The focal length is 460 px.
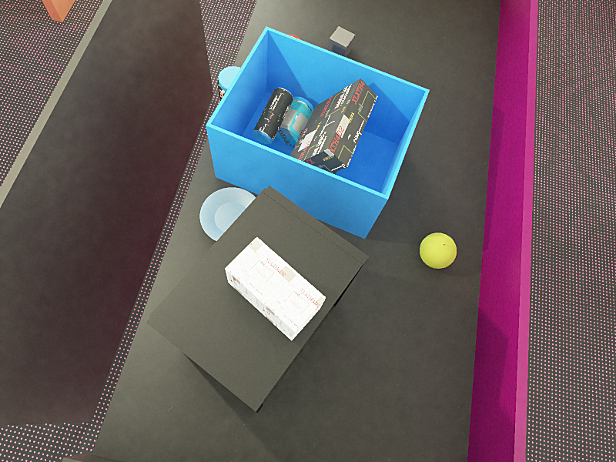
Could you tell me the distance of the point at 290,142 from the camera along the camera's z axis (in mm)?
1165

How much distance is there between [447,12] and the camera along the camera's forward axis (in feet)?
4.684

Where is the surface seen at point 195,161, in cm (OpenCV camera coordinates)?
(-53.0, -32.8, 214.7)

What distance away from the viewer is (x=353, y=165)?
118.5 cm

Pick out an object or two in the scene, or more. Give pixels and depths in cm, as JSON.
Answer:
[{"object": "jar", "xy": [295, 121], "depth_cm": 112.6}, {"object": "can", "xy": [272, 115], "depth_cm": 108.0}, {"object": "box", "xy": [336, 128], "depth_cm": 95.9}]

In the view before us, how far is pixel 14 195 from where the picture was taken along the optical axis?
96.4cm

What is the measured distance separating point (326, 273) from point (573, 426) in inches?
66.91

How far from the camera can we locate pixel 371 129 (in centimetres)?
121.3

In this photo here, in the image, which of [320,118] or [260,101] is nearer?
[320,118]

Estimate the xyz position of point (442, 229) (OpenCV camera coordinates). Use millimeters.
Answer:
(336, -3, 1142)

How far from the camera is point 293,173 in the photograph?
96.8 centimetres

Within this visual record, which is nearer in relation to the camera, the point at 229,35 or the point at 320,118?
the point at 320,118

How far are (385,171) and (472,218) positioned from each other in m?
0.251

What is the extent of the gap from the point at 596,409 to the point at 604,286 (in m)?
0.553

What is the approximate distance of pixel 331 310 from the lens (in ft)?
3.350

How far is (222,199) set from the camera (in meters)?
1.106

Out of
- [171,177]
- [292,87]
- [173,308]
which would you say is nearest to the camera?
[173,308]

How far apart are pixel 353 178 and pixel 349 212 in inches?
6.90
